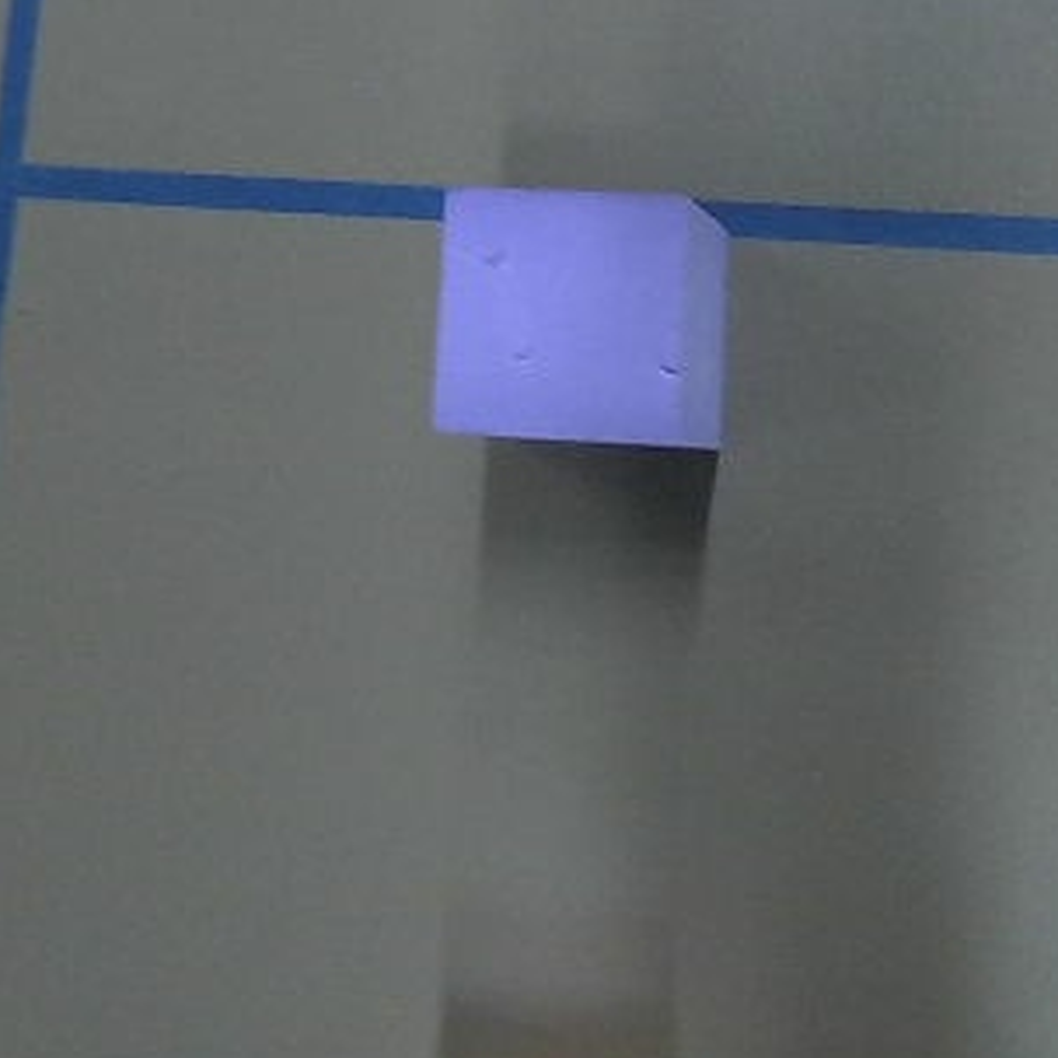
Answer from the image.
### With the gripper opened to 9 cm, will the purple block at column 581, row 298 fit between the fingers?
yes

